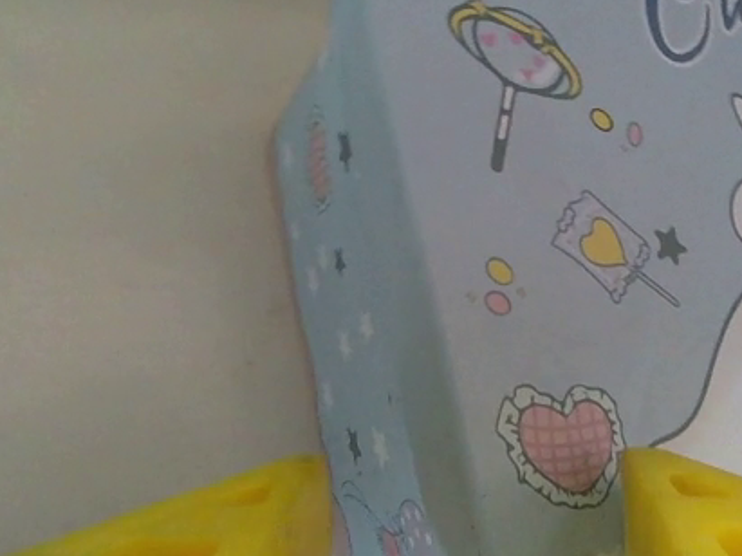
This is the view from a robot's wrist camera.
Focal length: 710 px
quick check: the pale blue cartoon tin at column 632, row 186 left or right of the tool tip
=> right
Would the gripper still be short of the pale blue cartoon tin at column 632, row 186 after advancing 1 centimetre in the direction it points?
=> yep
